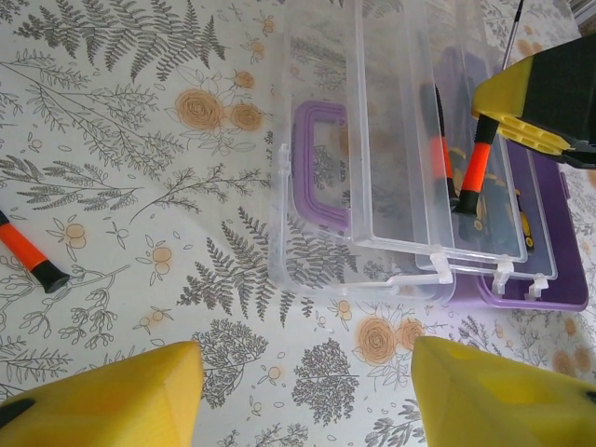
Query: If the picture were flipped upside down, would the loose screwdriver @ <28, 253> be below the curved purple handle @ <321, 163>?
a: no
b: yes
Result: a
Query: If I tell someone to run a cable straight from the camera to one object, which needs less cable, the curved purple handle @ <321, 163> or the loose screwdriver @ <28, 253>?
a: the curved purple handle
b: the loose screwdriver
Result: b
Query: Which of the loose screwdriver @ <28, 253> or the curved purple handle @ <321, 163> could the wrist camera touch with a longer straight move?
a: the curved purple handle
b: the loose screwdriver
Result: a
